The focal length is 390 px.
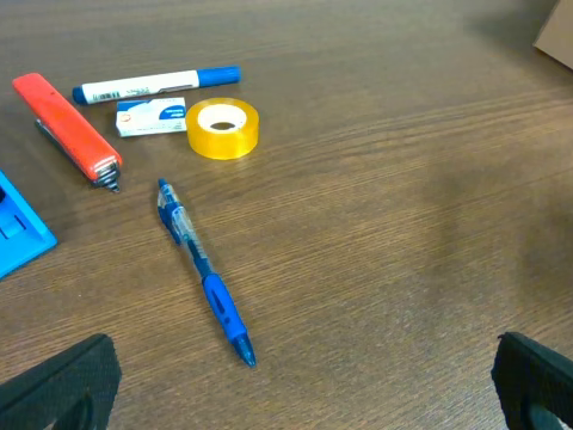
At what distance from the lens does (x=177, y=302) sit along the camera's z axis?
0.229 m

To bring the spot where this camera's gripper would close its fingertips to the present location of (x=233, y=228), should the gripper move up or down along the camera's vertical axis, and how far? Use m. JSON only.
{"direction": "up", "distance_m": 0.025}

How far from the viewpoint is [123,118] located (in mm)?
302

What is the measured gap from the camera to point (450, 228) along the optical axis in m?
0.272

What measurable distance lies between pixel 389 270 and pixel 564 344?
0.112 m

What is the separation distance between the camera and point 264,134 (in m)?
0.324

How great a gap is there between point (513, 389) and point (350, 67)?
1.200 feet

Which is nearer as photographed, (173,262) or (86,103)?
(173,262)

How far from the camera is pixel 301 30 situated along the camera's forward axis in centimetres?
43.7

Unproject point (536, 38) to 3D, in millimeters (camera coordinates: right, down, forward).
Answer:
(315, -222, 465)

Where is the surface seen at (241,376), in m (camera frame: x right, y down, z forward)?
(-0.023, 0.085, 0.204)

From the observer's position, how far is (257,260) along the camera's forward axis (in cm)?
24.8

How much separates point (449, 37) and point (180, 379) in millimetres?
460

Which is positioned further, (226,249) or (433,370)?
(226,249)

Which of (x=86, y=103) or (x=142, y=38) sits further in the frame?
(x=142, y=38)

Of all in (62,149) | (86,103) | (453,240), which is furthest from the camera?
(86,103)

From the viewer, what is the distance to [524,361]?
80mm

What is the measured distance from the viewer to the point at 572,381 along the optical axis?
0.216 ft

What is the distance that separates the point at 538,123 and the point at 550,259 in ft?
0.538

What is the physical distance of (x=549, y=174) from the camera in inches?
12.33

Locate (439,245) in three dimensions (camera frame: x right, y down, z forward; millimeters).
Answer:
(106, 21, 262)

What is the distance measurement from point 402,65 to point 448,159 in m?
0.143

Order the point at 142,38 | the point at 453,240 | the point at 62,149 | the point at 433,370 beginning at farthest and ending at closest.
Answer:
the point at 142,38, the point at 62,149, the point at 453,240, the point at 433,370

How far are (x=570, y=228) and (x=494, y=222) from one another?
0.195ft

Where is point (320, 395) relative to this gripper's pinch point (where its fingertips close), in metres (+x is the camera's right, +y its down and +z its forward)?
(0.013, 0.060, 0.105)

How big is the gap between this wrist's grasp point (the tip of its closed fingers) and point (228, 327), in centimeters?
12.5

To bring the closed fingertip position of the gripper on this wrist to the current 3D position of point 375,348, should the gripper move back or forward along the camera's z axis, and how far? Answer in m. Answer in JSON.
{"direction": "forward", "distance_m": 0.122}
